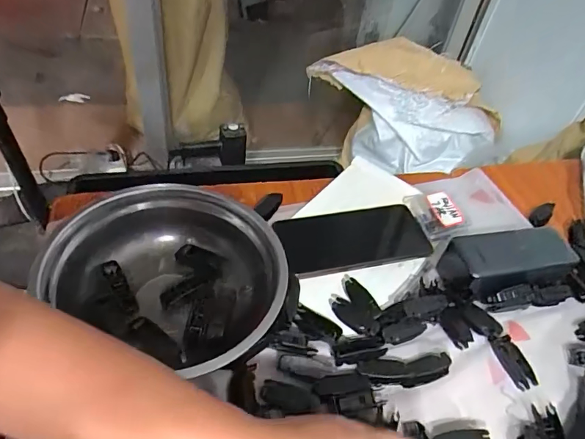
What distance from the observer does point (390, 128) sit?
109.0 cm

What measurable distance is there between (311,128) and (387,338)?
43.95 inches

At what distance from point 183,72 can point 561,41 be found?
3.281 ft

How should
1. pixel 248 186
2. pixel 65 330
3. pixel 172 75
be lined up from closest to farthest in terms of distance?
1. pixel 65 330
2. pixel 248 186
3. pixel 172 75

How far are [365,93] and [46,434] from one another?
38.58 inches

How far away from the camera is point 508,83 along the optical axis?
1264 mm

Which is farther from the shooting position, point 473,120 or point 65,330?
point 473,120

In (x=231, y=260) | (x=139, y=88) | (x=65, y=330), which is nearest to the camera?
(x=65, y=330)

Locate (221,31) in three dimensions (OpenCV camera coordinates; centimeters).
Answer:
(-16.7, -43.9, 104.0)

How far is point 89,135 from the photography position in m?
1.583

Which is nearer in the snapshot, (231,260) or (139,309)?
(139,309)

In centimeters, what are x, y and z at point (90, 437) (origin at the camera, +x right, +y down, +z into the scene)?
(-11.3, 12.2, 24.8)

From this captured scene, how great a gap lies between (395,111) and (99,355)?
3.065ft

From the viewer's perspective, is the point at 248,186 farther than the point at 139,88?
No

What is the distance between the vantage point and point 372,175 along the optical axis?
21.68 inches

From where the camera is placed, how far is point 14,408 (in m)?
0.245

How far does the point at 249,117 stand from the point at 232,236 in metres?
1.134

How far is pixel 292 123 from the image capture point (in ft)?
4.753

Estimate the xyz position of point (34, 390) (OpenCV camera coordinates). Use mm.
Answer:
(-143, 95, 246)

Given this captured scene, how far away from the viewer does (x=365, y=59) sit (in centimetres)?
102.6

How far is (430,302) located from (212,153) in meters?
0.888

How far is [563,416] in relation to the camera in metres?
0.392

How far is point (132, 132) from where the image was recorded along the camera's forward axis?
59.79 inches
